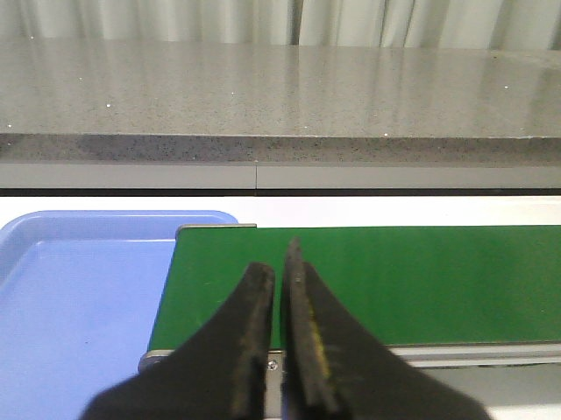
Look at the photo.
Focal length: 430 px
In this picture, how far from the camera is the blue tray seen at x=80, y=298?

42.6 cm

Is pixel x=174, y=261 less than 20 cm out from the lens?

no

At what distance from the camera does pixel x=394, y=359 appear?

7.0 cm

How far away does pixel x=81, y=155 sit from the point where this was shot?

57.4 cm

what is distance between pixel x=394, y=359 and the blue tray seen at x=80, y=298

42.4 cm

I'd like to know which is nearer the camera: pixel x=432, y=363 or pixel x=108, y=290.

pixel x=432, y=363

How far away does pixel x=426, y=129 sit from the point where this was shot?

62.0 cm

